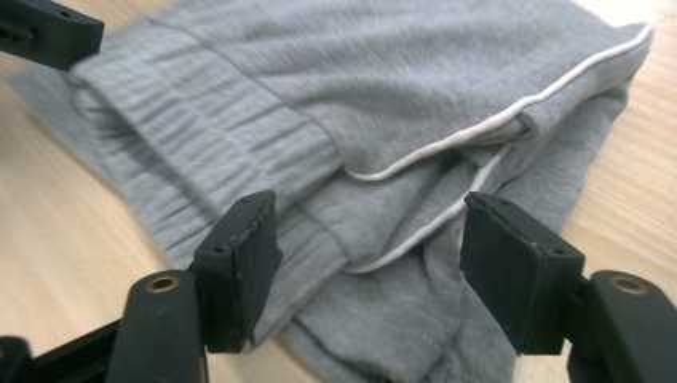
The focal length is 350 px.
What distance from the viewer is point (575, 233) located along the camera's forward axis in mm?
135

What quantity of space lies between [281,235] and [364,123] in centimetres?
5.8

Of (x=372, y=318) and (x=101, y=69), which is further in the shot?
(x=101, y=69)

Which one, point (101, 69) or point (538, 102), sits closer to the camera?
point (538, 102)

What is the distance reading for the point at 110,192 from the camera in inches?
6.29

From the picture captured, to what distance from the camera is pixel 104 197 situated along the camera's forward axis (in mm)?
159

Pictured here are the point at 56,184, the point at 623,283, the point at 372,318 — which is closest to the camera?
the point at 623,283

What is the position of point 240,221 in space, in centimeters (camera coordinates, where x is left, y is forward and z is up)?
(2.2, 7.9, -0.7)

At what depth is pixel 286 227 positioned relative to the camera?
4.79 inches

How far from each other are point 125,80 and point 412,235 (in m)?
0.138

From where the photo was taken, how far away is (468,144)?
0.122 metres

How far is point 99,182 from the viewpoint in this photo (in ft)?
0.533

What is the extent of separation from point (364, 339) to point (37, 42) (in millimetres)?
148

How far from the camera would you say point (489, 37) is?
162 mm

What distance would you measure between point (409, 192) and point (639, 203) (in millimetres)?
102

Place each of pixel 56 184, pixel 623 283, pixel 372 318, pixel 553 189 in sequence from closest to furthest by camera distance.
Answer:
pixel 623 283, pixel 372 318, pixel 553 189, pixel 56 184

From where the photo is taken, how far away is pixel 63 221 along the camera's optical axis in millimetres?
154

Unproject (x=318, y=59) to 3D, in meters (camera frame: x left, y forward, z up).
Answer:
(0.009, 0.163, 0.062)

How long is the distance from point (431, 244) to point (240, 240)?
7.3 cm

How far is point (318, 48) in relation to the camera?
0.164 m

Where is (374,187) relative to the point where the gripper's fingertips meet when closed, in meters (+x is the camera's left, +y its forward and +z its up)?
(-0.005, 0.016, 0.008)

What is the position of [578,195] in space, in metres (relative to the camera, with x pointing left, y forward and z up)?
(-0.096, 0.137, -0.002)

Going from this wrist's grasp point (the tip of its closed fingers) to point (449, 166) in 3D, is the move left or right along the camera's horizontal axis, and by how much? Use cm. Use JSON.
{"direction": "right", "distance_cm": 3.5}

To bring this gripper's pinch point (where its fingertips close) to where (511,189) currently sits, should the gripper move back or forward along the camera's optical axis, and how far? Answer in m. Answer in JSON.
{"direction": "forward", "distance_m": 0.026}

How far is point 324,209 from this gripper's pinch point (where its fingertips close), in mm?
18

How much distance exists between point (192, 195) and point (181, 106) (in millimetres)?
45
